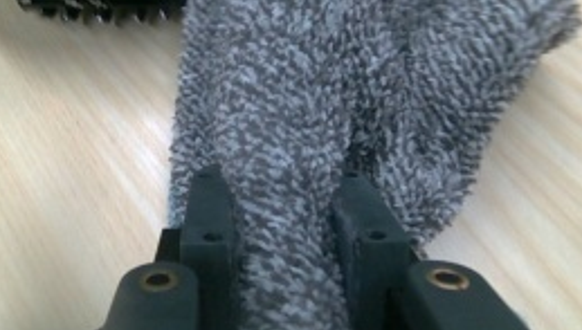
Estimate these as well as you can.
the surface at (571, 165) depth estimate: 13.4 cm
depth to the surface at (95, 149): 13.4 cm
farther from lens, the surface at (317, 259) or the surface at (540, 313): The surface at (540, 313)
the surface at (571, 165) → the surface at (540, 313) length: 4.0 cm
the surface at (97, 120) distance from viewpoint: 13.7 cm
